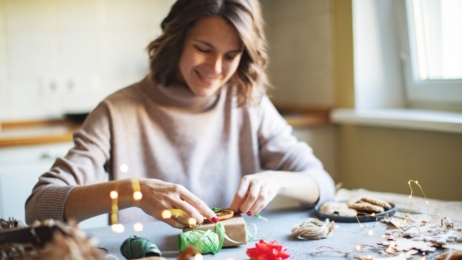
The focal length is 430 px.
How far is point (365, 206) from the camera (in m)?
1.046
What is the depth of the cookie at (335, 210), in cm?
107.8
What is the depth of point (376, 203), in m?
1.062
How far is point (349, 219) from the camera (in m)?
1.014
